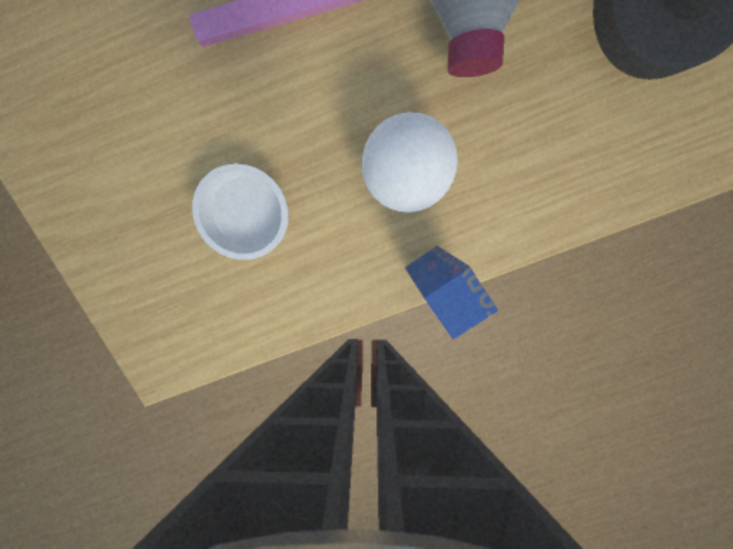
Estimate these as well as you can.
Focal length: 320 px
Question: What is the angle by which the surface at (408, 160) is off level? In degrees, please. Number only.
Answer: 8

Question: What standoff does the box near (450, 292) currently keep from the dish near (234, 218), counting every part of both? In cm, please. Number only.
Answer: 8.7

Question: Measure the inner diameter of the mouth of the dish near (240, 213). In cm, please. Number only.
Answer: 5.3

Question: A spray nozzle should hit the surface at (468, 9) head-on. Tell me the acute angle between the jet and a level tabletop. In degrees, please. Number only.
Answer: 47

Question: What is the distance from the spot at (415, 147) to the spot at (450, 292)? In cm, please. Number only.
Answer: 7.7

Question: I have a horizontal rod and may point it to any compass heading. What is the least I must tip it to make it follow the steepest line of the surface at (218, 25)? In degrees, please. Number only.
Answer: 0

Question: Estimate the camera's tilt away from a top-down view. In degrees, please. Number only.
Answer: 14

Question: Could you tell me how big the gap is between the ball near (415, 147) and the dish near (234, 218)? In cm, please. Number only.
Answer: 5.3

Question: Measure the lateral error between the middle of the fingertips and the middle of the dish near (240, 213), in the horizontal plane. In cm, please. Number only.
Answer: 9.3

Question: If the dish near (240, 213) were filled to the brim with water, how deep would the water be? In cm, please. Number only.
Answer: 1.3

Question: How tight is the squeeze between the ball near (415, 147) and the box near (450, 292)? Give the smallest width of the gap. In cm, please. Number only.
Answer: 3.1

